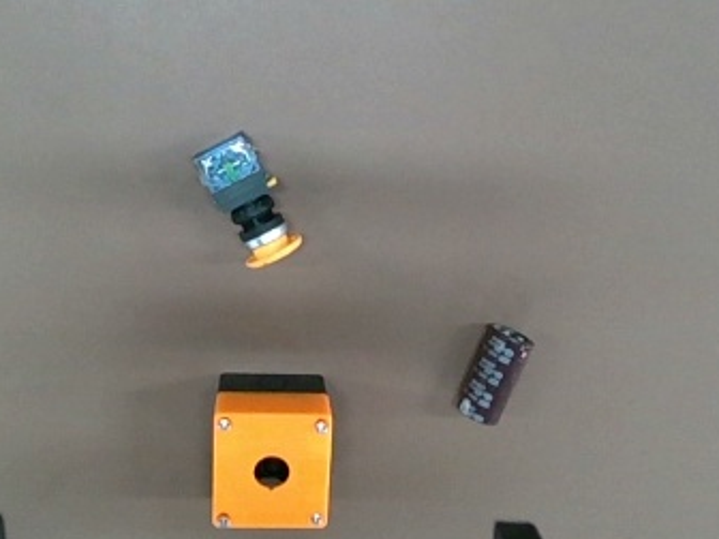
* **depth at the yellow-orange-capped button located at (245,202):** 497 mm
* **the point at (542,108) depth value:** 528 mm
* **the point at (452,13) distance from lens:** 506 mm
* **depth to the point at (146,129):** 503 mm
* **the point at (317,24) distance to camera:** 498 mm
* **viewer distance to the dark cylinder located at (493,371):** 550 mm
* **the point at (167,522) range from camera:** 580 mm
